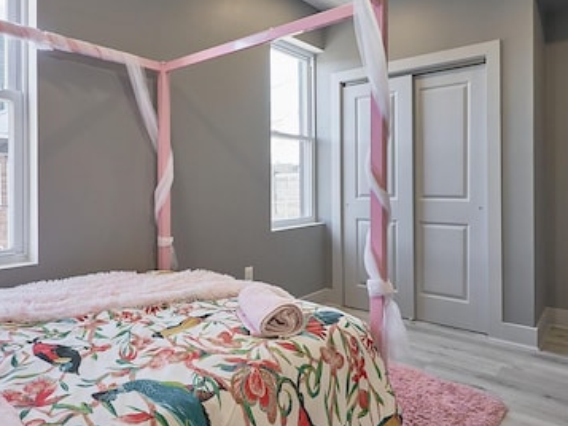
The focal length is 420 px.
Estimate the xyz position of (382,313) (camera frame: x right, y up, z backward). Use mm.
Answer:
(390, -395, -1648)

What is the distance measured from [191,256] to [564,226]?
2.79 metres

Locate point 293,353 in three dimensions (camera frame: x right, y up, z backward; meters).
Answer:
(0.03, -0.42, -1.27)

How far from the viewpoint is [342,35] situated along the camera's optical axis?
3651 mm

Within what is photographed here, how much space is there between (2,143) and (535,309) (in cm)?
335

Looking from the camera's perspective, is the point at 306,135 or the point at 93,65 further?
the point at 306,135

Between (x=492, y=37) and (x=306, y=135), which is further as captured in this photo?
(x=306, y=135)

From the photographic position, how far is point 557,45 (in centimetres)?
312

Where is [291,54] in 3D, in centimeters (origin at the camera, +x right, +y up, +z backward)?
(8, 144, -372)

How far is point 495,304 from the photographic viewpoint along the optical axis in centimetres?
297

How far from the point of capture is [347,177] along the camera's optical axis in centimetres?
374

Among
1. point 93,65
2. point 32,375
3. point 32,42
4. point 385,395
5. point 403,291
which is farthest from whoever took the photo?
point 403,291

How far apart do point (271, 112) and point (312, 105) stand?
2.18 feet

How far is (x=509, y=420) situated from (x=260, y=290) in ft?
4.60

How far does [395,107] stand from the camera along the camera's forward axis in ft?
11.2

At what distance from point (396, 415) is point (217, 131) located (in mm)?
2067

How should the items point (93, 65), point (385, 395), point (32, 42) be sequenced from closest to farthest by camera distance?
point (385, 395) < point (32, 42) < point (93, 65)

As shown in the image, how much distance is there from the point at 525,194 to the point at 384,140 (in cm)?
179

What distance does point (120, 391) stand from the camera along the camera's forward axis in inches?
38.4

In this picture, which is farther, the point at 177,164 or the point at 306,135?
the point at 306,135

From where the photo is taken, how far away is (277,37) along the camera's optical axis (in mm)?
1875

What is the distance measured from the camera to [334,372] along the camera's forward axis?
136cm

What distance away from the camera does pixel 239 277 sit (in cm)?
310
